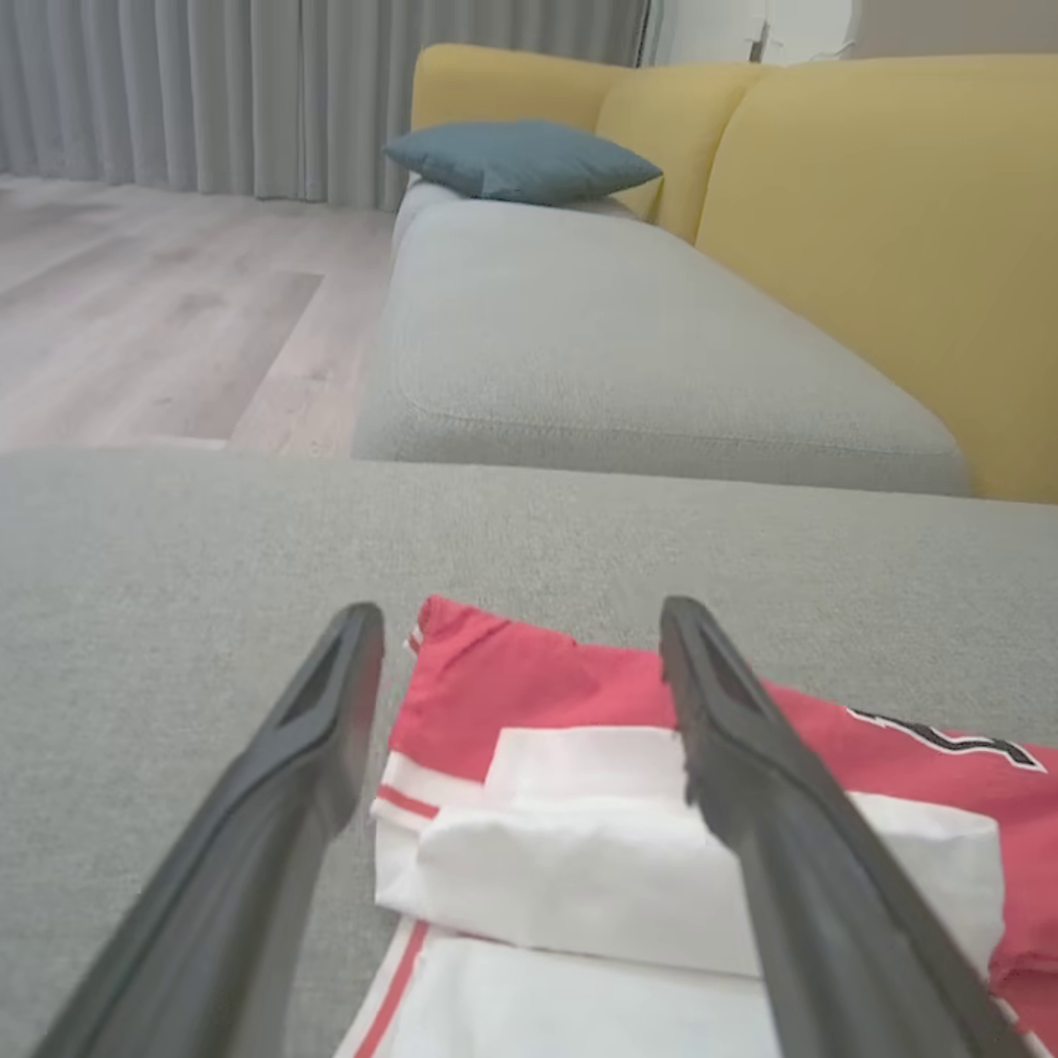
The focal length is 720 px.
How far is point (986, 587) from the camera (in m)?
0.343
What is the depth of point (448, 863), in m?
0.171
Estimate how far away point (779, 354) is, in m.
0.726
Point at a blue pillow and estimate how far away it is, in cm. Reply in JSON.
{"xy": [519, 157], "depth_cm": 151.7}
